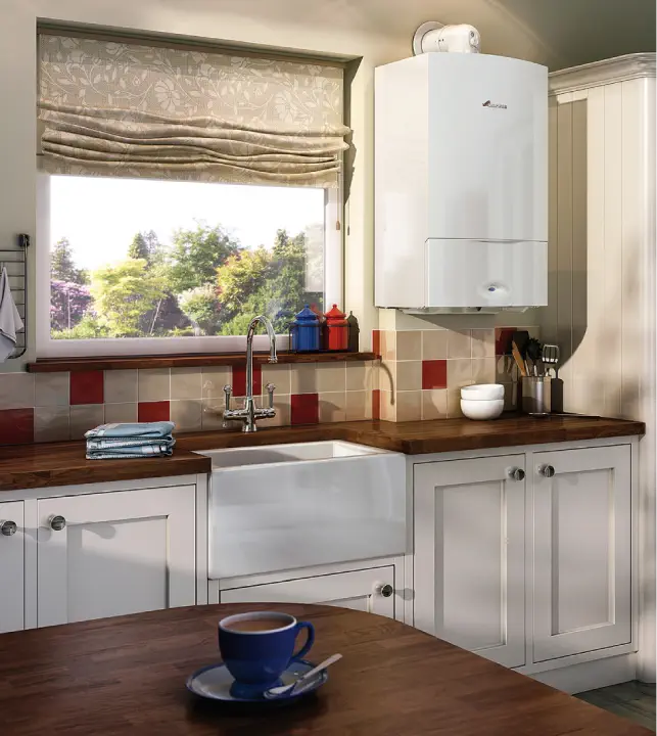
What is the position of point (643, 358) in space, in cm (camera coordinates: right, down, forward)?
(117, -4, 373)

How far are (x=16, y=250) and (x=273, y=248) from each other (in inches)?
39.2

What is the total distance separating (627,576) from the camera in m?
3.75

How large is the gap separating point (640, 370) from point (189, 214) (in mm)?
1758

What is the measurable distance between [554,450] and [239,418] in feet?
3.63

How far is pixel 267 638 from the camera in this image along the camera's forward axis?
45.3 inches

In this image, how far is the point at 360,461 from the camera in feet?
10.1

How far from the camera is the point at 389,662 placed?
1.31 m

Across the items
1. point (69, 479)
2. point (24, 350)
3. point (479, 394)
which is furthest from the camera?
point (479, 394)

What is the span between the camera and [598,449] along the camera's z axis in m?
3.64

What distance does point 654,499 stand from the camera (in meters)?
3.73

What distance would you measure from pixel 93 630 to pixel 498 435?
215cm

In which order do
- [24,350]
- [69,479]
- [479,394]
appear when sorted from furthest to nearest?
[479,394] > [24,350] > [69,479]

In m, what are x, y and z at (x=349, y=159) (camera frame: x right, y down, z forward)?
(0.08, -0.80, 3.89)

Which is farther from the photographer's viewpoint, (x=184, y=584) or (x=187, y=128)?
(x=187, y=128)

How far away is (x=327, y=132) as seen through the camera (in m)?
3.81

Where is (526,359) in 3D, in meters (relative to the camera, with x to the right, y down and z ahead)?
(0.82, -0.04, 4.15)

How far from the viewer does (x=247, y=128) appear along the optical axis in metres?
3.65

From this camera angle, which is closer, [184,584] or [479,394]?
[184,584]

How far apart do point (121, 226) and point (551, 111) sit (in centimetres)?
180

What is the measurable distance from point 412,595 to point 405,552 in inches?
5.7

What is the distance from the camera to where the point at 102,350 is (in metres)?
3.47

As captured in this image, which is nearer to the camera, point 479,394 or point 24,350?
point 24,350
